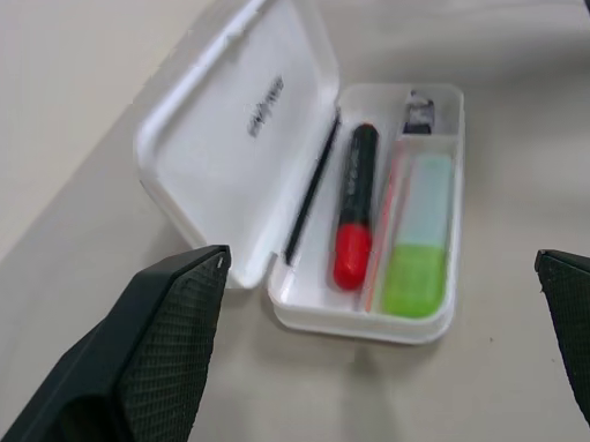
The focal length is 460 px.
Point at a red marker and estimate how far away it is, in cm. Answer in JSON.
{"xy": [352, 245], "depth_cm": 22.6}
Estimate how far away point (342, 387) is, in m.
0.190
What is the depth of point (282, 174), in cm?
24.2
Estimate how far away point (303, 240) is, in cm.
24.1
